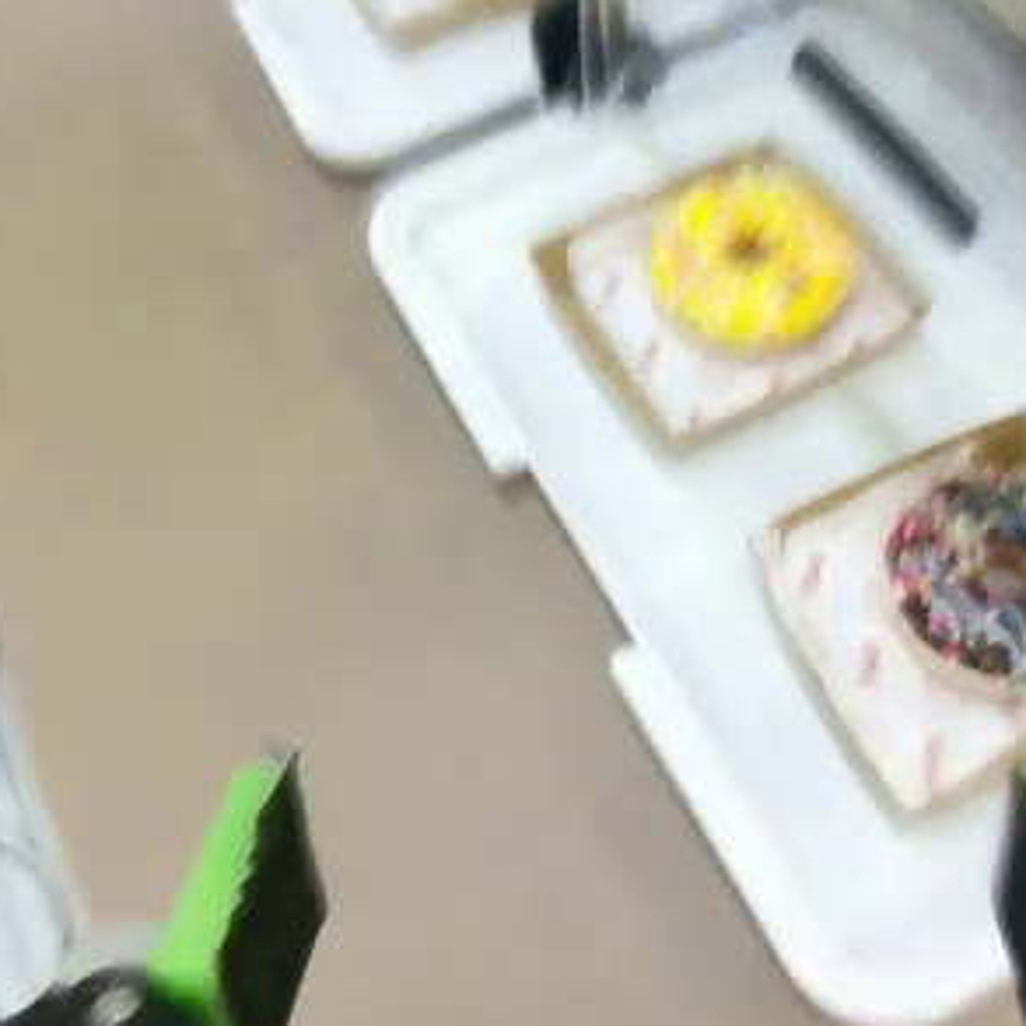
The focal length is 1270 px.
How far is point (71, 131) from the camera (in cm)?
70.3
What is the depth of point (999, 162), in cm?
39.3
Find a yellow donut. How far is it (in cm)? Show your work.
Location: (747, 250)
Edge pixels: (664, 214), (842, 304)
Size in pixels = sqrt((842 - 664)^2 + (304 - 214)^2) = 199 px
Physical size: about 9.5 cm
Depth = focal length * physical size / size in pixels = 1270 * 9.5 / 199 = 60.6 cm
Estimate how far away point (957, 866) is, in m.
0.45
